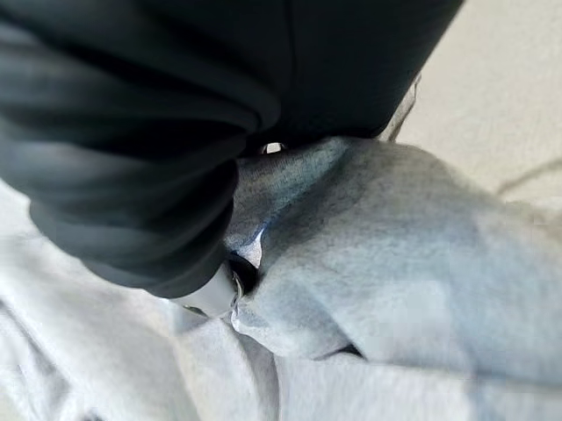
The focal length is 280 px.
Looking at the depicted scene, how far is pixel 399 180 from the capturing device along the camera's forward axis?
9.8 centimetres

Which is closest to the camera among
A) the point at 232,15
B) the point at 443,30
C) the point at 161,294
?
the point at 232,15

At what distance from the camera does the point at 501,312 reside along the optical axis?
4.02 inches

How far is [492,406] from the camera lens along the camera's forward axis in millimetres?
96

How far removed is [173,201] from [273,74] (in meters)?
0.036

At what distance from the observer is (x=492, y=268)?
10.3 centimetres

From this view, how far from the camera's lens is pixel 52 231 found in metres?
0.061

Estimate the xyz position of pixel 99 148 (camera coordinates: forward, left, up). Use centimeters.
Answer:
(4.5, 2.7, 1.2)

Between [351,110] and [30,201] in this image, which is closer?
[30,201]

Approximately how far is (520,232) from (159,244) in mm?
125

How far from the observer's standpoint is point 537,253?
100 millimetres

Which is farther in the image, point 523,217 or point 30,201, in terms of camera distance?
point 523,217

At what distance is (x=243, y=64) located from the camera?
0.180 feet

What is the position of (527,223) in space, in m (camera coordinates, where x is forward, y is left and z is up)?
(0.105, -0.099, 0.000)

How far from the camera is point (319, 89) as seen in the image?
0.249ft

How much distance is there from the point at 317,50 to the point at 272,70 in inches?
0.42

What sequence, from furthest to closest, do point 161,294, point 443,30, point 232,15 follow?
1. point 161,294
2. point 443,30
3. point 232,15

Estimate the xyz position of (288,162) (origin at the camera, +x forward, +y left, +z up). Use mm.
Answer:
(88, -7, 20)

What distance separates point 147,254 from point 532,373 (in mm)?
129

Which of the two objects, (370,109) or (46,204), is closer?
(46,204)

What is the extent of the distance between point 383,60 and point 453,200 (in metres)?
0.062

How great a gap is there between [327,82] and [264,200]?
39 millimetres

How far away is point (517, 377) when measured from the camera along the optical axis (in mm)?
96
